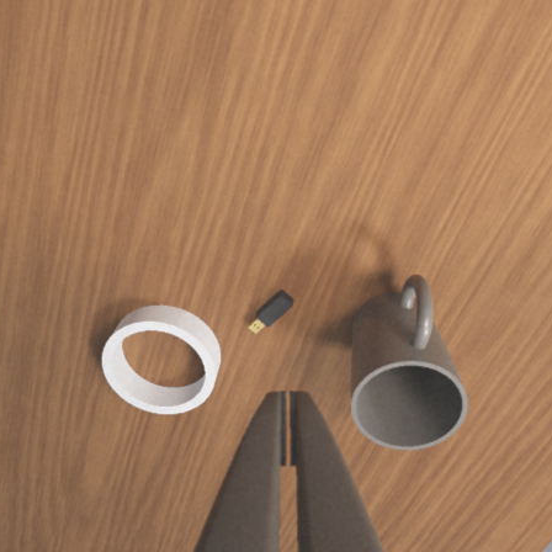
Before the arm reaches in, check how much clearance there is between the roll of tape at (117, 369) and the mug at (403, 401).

4.3 inches

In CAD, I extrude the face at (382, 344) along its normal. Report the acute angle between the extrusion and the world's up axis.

87°

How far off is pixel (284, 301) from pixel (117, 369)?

6.0 inches

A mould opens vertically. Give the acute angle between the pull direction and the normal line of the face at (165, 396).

90°

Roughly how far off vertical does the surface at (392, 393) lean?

4°

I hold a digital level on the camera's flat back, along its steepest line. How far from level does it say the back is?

29°

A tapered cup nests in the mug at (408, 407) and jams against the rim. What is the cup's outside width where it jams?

2.6 inches

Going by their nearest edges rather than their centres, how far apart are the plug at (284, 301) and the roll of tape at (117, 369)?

1.3 inches

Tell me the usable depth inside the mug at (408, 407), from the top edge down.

3.6 inches

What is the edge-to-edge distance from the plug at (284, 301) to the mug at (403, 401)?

1.9 inches

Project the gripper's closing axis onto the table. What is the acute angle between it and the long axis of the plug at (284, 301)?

46°

